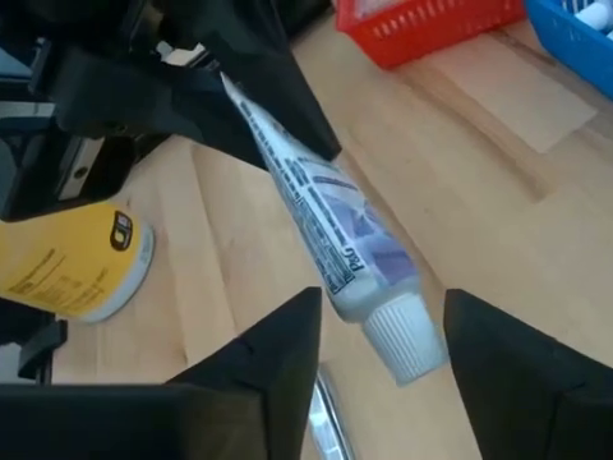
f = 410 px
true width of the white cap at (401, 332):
1.5 cm.
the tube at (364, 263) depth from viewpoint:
10.0 cm.
